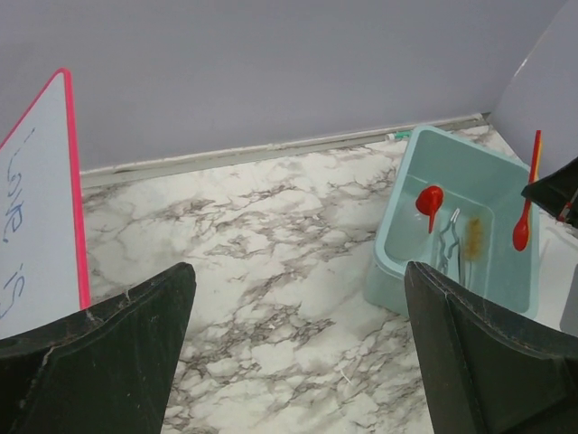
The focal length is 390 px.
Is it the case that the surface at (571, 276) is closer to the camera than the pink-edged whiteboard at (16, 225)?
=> no
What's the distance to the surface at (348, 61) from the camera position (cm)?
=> 65.5 centimeters
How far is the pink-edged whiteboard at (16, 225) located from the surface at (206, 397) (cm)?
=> 28.5 centimeters
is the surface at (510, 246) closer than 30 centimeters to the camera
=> no
